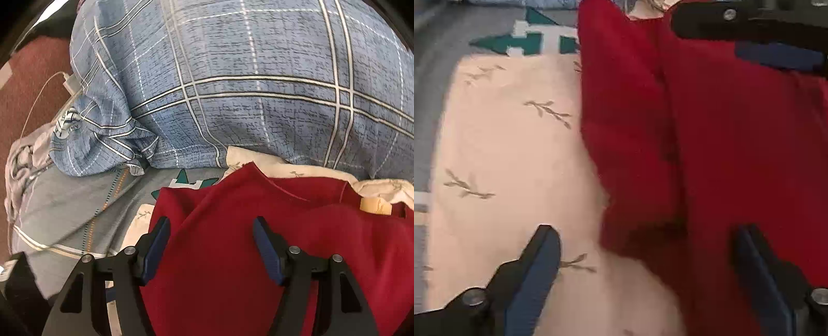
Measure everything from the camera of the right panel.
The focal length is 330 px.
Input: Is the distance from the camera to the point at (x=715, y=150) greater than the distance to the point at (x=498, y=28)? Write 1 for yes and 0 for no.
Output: 0
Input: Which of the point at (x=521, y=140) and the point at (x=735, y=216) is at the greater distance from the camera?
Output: point at (x=521, y=140)
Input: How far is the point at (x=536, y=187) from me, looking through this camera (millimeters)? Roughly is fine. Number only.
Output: 144
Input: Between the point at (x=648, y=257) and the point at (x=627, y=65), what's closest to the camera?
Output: point at (x=648, y=257)
